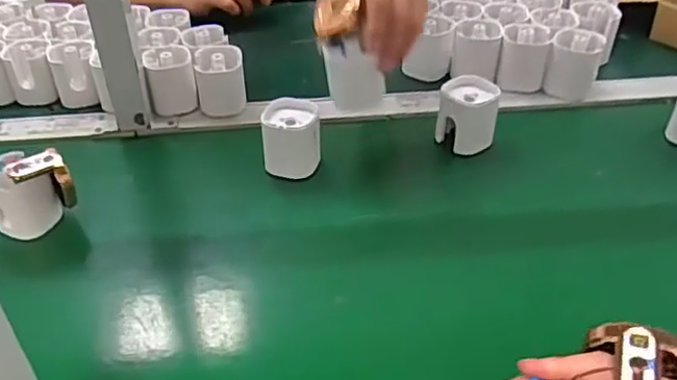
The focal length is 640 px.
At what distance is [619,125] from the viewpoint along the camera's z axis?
777 millimetres

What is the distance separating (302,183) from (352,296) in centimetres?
14.1

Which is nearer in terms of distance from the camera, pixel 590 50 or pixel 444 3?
pixel 590 50

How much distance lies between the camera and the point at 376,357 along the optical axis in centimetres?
74.3

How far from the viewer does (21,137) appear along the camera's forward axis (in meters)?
0.73

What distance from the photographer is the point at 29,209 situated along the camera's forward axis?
1.935ft

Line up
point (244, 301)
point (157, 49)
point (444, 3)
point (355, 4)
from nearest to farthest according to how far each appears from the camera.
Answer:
point (355, 4), point (244, 301), point (157, 49), point (444, 3)

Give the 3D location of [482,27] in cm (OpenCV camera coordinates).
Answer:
(17.5, -19.8, 80.3)

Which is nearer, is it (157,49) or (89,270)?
(89,270)

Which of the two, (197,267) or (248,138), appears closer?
(197,267)

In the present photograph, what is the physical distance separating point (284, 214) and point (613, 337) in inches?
15.81

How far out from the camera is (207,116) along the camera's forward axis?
763 mm

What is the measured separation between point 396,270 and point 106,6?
42.3cm

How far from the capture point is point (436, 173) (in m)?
0.74

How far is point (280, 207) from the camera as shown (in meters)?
0.69

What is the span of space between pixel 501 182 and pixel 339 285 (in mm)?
229

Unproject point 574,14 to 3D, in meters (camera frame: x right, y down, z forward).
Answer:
(0.295, -0.220, 0.833)

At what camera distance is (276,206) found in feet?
2.28

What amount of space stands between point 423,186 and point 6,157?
441 mm

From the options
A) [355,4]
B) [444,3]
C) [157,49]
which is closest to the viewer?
[355,4]

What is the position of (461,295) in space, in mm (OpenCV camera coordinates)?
(146, 125, 775)

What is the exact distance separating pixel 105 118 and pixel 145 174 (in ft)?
0.36

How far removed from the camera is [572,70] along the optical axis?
77.4cm
